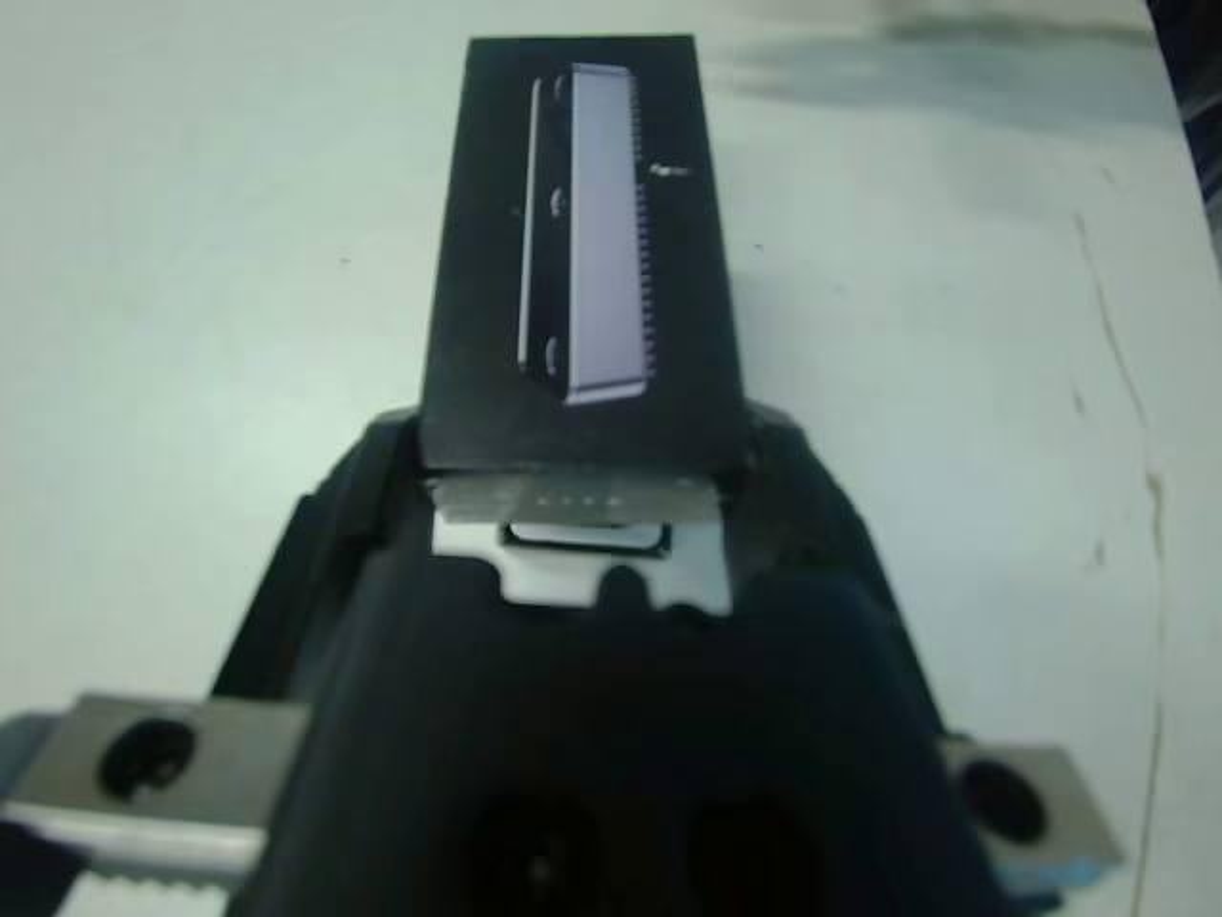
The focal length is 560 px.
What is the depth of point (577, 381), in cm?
9.6
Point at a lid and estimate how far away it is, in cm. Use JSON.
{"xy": [583, 247], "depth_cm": 10.7}
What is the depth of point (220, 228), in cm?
21.0
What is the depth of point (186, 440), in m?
0.187
